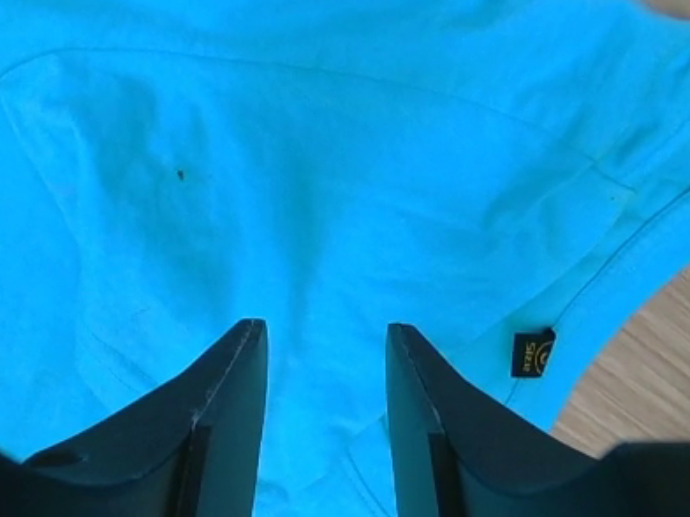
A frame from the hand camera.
Compared with the black size label at [530, 352], is the shirt at [212, 43] further right or left in the photo?
(A) right
(B) left
B

As the frame is displayed, does the black size label at [530, 352] sit down or up from the shirt at [212, 43]?
(A) down
(B) up
A

